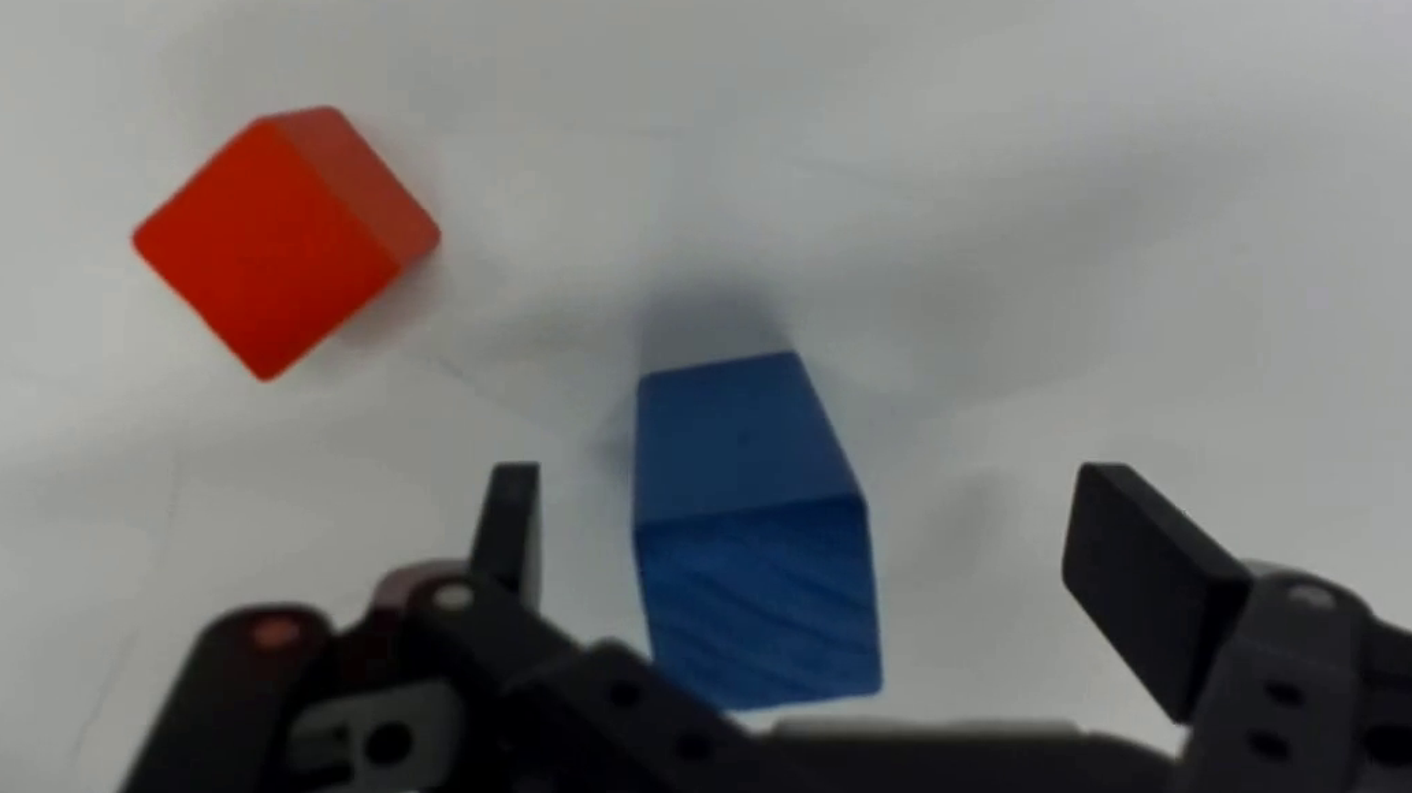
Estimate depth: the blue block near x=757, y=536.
0.123 metres.
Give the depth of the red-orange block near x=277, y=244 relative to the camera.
0.142 metres.
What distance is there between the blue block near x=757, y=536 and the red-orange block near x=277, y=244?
0.078 metres.
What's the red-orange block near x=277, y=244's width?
0.039 metres.
